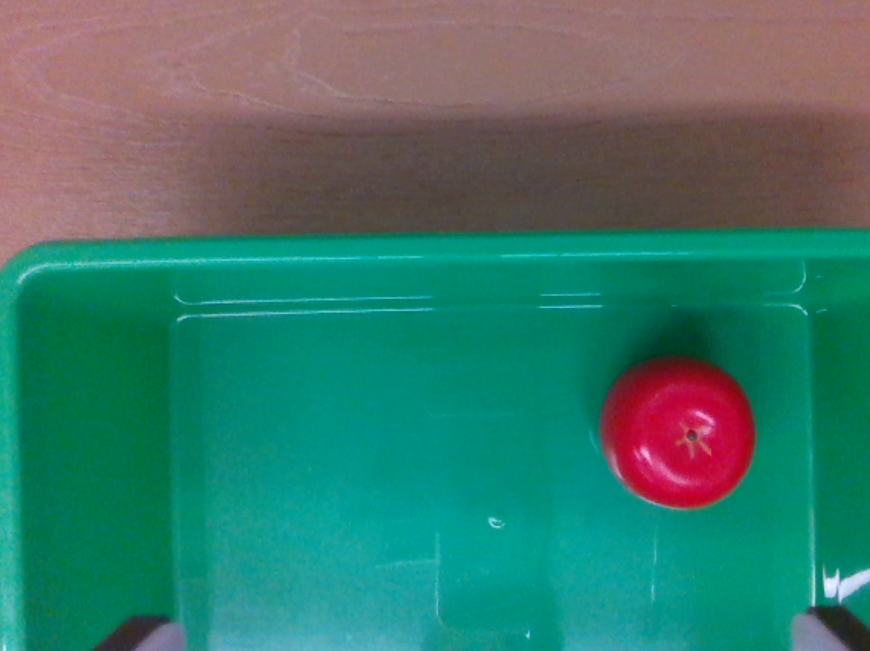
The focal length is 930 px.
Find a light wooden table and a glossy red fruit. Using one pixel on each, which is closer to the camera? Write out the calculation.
Light wooden table: at (489, 57), depth: about 50.4 cm
Glossy red fruit: at (676, 433), depth: about 43.7 cm
Depths: 43.7 < 50.4
Answer: glossy red fruit
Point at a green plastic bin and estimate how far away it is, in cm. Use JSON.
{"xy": [458, 247], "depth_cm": 37.6}
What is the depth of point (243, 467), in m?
0.499
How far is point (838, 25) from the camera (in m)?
0.509
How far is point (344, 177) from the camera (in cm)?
50.3
